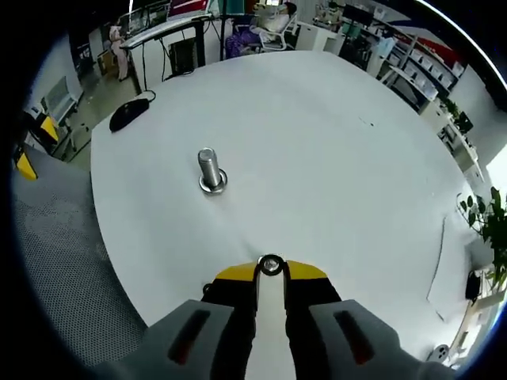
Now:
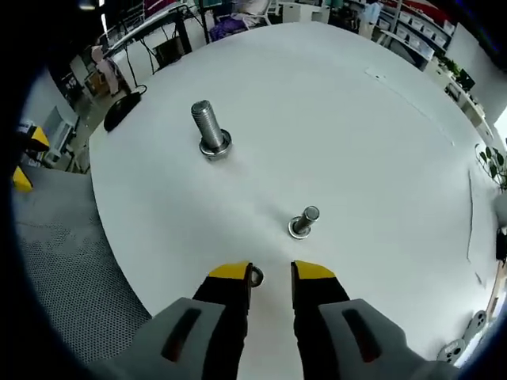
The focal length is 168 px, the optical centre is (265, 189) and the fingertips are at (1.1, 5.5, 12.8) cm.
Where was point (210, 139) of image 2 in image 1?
[209, 179]
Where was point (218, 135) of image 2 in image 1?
[217, 178]
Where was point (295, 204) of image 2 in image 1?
[270, 245]
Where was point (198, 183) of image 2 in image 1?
[194, 212]
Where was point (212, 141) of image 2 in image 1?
[211, 181]
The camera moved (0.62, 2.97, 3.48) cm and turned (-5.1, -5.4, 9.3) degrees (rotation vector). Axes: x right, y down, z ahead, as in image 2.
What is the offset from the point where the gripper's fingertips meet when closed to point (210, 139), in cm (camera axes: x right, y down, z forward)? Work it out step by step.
In image 1: (209, 179)
Lens distortion: too large to triangulate
Depth ~ 15.2 cm
Right of the camera ~ -5.3 cm
Down from the camera ~ -4.8 cm
Offset = (right, down, depth) - fingertips = (-5.3, -4.8, 15.2) - (1.1, 5.5, 12.8) = (-6.4, -10.3, 2.4) cm
Is that point where the fingertips would close? no
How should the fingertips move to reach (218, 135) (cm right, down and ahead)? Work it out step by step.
In image 1: (217, 178)
Lens distortion: too large to triangulate
Depth ~ 15.3 cm
Right of the camera ~ -4.6 cm
Down from the camera ~ -5.2 cm
Offset = (right, down, depth) - fingertips = (-4.6, -5.2, 15.3) - (1.1, 5.5, 12.8) = (-5.7, -10.7, 2.5) cm
Is that point where the fingertips would close? no
